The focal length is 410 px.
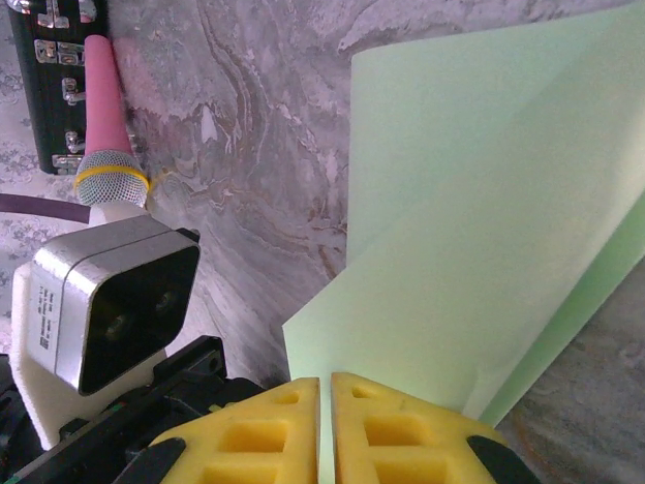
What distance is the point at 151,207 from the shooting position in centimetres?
33.3

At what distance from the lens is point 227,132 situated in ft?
0.596

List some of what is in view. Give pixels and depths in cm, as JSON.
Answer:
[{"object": "box", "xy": [53, 76], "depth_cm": 39.2}, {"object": "cylinder", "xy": [104, 117], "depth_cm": 32.3}]

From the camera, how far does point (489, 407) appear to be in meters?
0.085

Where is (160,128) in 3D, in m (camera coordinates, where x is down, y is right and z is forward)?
(-0.077, -0.111, 0.274)

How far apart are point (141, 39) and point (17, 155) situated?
44.6cm

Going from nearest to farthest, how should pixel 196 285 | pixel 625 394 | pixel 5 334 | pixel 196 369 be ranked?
pixel 625 394 < pixel 196 369 < pixel 196 285 < pixel 5 334

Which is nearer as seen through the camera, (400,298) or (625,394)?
(625,394)

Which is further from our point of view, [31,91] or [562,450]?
[31,91]

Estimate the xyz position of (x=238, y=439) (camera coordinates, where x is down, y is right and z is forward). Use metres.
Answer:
(0.035, -0.015, 0.071)

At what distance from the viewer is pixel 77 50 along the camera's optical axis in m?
0.368

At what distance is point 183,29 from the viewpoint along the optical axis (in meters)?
0.209

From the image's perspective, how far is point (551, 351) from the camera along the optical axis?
74mm

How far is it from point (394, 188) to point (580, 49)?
0.152 ft

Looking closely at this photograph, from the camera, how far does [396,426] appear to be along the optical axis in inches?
2.81

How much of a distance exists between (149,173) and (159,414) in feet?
0.749

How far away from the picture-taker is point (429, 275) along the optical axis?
0.093 m

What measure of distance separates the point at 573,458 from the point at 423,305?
0.040 metres
